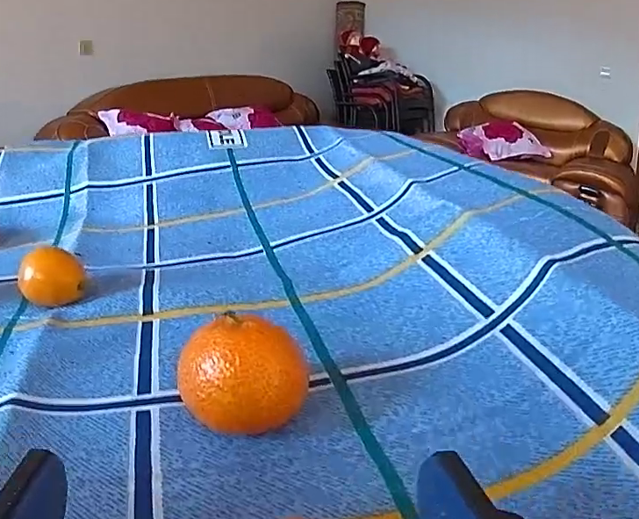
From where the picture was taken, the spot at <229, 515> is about 14.6 centimetres away.
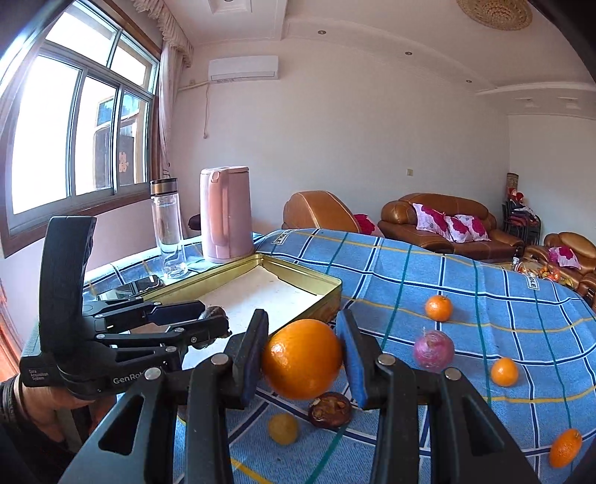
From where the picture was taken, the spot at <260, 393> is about 20.4 centimetres away.
